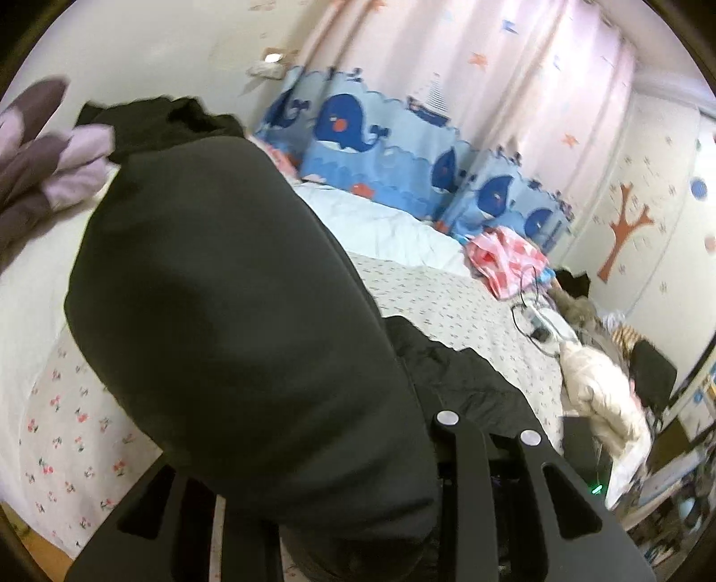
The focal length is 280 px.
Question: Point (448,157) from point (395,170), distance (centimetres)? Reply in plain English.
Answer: The Euclidean distance from point (448,157) to point (395,170) measures 25.7 cm.

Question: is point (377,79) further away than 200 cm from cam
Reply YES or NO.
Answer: NO

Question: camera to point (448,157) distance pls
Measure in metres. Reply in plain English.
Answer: The distance from the camera to point (448,157) is 1.054 m.

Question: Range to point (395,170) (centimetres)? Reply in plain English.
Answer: The range from the camera to point (395,170) is 105.3 cm.

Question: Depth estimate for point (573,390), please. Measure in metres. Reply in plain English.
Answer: The distance from the camera to point (573,390) is 0.470 m.

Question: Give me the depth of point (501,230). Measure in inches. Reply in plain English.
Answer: Point (501,230) appears at a camera distance of 42.9 in.

